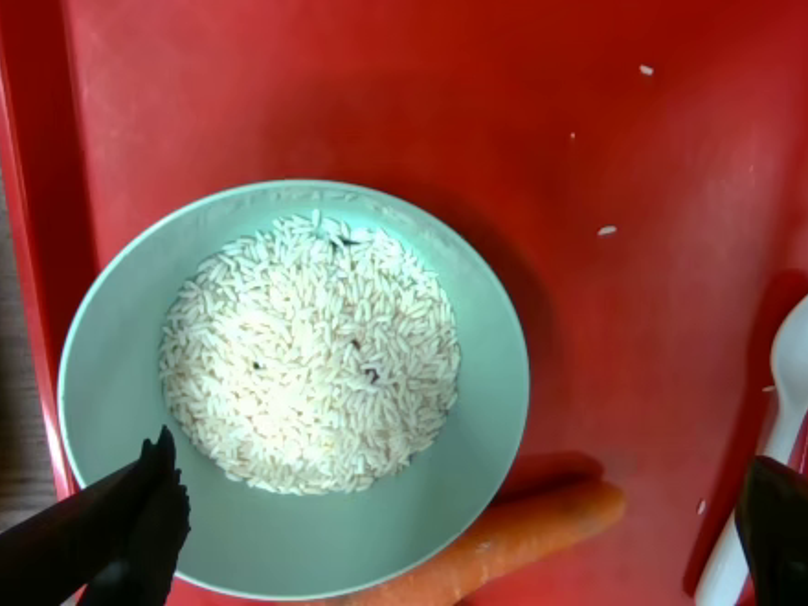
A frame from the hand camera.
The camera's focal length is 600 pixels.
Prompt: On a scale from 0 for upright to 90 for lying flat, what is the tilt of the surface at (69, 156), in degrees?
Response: 37

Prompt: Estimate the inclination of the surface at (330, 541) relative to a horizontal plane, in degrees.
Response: 72

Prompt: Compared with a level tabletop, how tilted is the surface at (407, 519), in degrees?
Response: 73

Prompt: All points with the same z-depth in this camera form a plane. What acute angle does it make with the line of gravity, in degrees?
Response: 72

